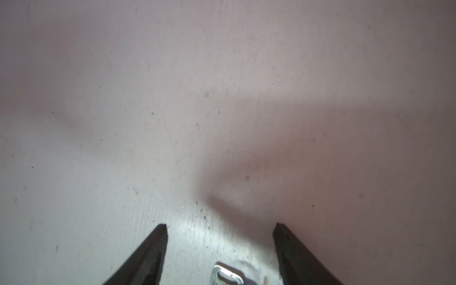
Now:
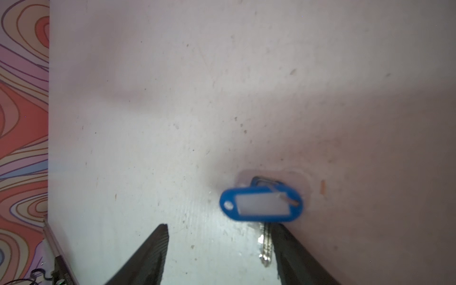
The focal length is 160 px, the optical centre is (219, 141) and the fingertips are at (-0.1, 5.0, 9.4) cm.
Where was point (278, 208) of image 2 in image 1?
out of view
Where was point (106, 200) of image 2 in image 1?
[42, 250]
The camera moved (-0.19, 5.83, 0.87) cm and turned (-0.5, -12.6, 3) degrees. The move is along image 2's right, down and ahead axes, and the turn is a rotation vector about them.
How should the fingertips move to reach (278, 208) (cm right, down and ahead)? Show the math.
Match in image 1: out of view, so can't triangulate
Depth ≈ 9.1 cm
Right of the camera ≈ 3.4 cm
Down from the camera ≈ 3.6 cm
From the fingertips = (right, down, depth) − fingertips = (3.4, 3.6, 9.1) − (-0.1, 5.0, 9.4) = (3.5, -1.4, -0.3) cm
Is that point where the fingertips would close? maybe
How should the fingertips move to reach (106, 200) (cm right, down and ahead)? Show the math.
Match in image 1: (42, 250)
Lens distortion: small
Corrected for the turn = (42, 250) rotated by (0.5, 12.6, -3) degrees = (111, 236)
Parallax in y = 236 − 200 = 36 px
Pixels from centre = 236 − 141 = 95 px
Depth = (focal length × move down − pixels from centre × move ahead) / parallax = (160 × 5.83 − 95 × 0.87) / 36 = (932.8 − 82.65) / 36 = 850.15 / 36 = 23.6 cm
Right of the camera ≈ -16.7 cm
Down from the camera ≈ 8.1 cm
From the fingertips = (right, down, depth) − fingertips = (-16.7, 8.1, 23.6) − (-0.1, 5.0, 9.4) = (-16.6, 3.1, 14.2) cm
Is that point where the fingertips would close? no
